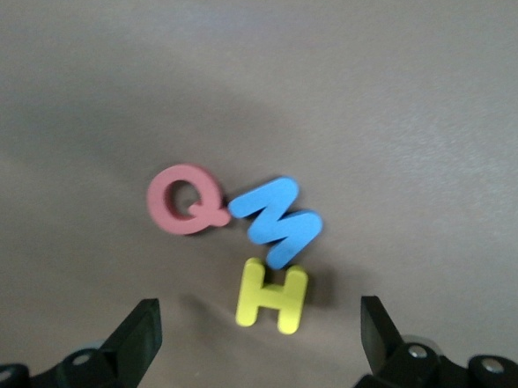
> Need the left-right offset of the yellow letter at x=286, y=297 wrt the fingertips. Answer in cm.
Right by 1.2 cm
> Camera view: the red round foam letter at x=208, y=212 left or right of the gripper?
Left
